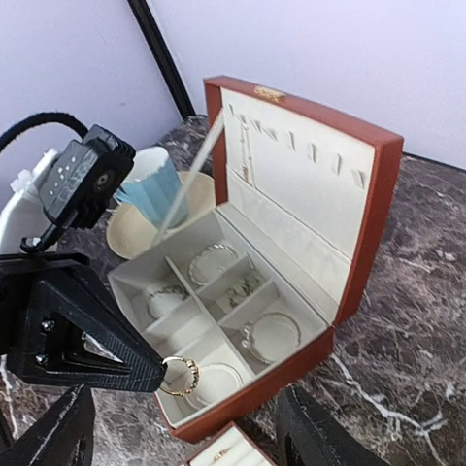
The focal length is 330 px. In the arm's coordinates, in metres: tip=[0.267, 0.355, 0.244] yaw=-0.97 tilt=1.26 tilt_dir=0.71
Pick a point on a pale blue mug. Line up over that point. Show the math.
Pale blue mug: pixel (150, 186)
Where the gripper would land: (270, 464)
Offset right in the picture: about -0.100 m
Offset up in the picture: about 0.341 m
Picture right, in the arm's axes = (cos(yaw), sin(yaw)) = (cos(-0.97), sin(-0.97)) = (0.565, -0.825)
Picture up, in the arm's axes = (-sin(yaw), cos(yaw)) = (0.825, 0.565)
Move = offset right * picture right + offset up * picture up = -0.100 * (0.565, -0.825) + 0.341 * (0.825, 0.565) = (0.225, 0.275) m
Target = tip + move = (0.267, 0.355) + (0.225, 0.275) = (0.492, 0.630) m
Length of the move = sqrt(0.225^2 + 0.275^2) = 0.355 m
Lined up already (within 0.02 m)? 0.355 >= 0.02, so no
